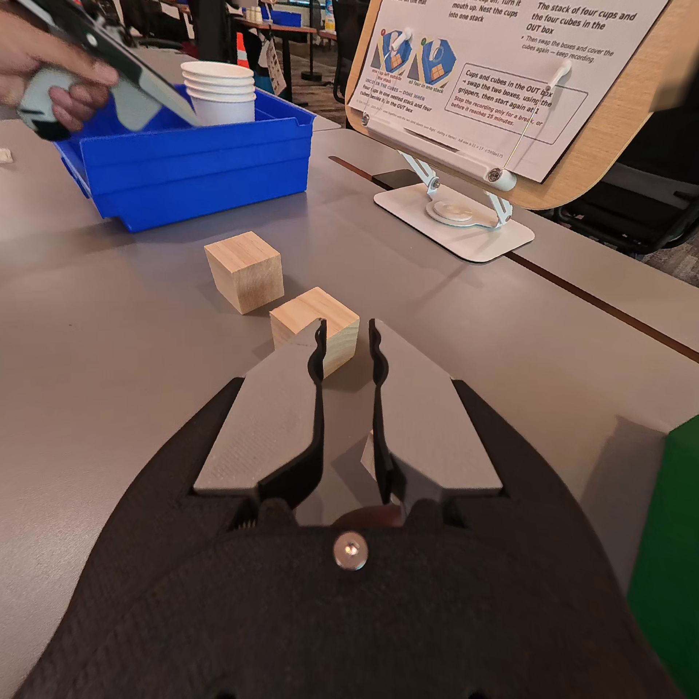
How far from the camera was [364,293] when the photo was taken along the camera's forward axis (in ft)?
1.08

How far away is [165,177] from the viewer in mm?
340

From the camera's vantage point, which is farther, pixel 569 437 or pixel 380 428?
pixel 569 437

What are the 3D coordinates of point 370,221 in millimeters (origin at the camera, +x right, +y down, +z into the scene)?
(31, -191, 440)

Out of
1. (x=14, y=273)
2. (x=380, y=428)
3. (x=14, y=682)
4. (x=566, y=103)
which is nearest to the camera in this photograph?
(x=380, y=428)

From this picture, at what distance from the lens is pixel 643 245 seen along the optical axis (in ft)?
4.34

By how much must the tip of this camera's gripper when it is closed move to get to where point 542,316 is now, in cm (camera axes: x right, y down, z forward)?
(21.9, -2.3, 17.9)

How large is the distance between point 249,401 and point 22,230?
46.9cm

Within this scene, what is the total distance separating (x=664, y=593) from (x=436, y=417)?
0.19 meters

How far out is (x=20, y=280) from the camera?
11.48 inches

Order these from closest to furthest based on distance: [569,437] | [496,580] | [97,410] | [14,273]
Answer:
1. [496,580]
2. [97,410]
3. [569,437]
4. [14,273]

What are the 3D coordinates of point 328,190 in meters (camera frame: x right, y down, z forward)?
(-0.035, -0.271, 0.498)

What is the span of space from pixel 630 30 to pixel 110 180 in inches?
18.89

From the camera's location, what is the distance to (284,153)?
1.363ft

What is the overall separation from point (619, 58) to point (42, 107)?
0.51 meters

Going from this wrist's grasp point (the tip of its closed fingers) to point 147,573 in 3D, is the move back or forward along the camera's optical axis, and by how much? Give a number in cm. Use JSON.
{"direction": "back", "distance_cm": 10.3}

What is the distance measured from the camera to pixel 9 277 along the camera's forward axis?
0.963 ft

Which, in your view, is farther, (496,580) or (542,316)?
(542,316)

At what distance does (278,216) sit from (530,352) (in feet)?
1.21

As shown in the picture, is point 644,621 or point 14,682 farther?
point 644,621

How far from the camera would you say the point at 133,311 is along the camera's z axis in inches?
11.02

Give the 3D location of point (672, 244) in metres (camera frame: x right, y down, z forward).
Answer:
(1.458, -0.476, 1.325)

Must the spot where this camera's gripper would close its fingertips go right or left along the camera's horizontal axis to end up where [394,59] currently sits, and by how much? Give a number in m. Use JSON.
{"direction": "right", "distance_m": 0.054}

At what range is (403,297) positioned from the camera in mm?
331

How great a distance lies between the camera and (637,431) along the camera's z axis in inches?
9.62

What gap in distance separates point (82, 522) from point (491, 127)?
0.46 metres

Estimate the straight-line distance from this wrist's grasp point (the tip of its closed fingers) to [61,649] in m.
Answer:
0.13
